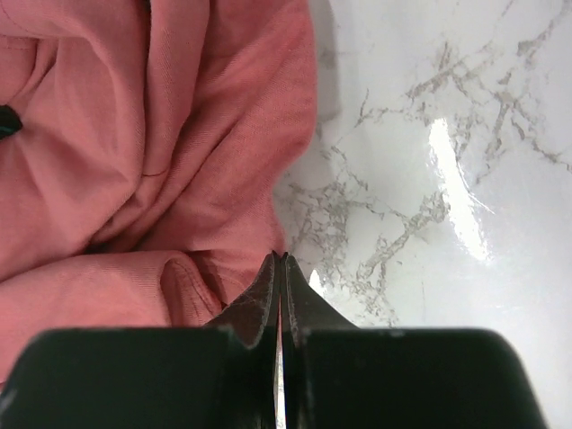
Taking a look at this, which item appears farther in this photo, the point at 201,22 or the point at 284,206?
the point at 284,206

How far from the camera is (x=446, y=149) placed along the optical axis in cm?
15.3

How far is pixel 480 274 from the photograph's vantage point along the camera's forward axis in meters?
0.164

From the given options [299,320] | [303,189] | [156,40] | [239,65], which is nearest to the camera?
[299,320]

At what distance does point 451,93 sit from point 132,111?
13.2cm

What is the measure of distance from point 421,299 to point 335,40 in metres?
0.129

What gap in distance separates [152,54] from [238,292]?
115 millimetres

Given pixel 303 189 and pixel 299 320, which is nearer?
pixel 299 320

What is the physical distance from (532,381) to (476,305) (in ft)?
0.161

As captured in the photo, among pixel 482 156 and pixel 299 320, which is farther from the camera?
pixel 482 156

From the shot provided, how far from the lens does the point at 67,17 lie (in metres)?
0.131

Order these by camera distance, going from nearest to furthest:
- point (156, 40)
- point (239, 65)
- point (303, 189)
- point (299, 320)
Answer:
point (299, 320)
point (156, 40)
point (239, 65)
point (303, 189)

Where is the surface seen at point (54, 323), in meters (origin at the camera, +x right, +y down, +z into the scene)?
(-0.124, 0.058, 0.185)

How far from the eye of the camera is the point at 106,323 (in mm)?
181

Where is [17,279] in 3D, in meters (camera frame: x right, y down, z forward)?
(-0.144, 0.035, 0.186)

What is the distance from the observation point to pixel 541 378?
0.170 metres

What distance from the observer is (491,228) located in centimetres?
15.7

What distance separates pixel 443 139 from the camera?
15.3 centimetres

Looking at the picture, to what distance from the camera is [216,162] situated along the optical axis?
0.557 feet

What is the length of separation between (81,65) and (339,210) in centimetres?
13.7

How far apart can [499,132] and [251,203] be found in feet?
0.367

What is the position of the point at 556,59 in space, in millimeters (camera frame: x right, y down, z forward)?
(104, -59, 134)

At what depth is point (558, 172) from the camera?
0.144 m
